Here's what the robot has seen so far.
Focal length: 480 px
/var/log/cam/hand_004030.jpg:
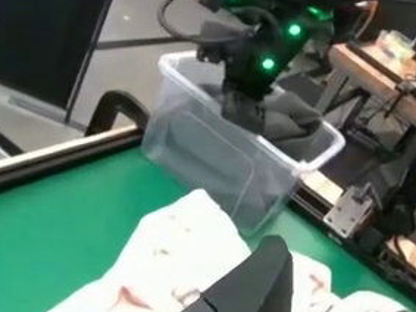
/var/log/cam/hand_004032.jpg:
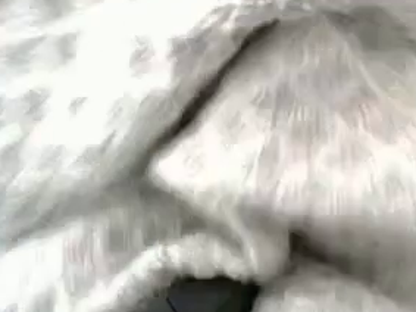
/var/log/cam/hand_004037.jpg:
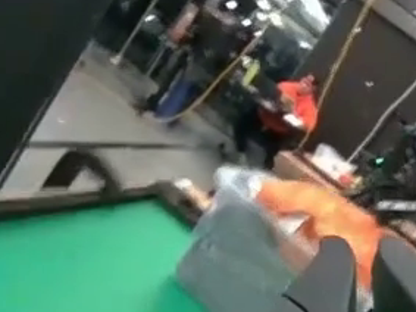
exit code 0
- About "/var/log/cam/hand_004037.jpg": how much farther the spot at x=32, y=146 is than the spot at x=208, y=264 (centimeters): 235.0
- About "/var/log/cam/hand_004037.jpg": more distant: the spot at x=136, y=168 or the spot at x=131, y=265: spot at x=136, y=168
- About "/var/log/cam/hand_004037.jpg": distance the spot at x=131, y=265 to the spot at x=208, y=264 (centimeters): 8.9
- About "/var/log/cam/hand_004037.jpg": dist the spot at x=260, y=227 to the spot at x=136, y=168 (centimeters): 300.4
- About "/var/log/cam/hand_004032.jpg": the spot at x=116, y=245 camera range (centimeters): 9.1
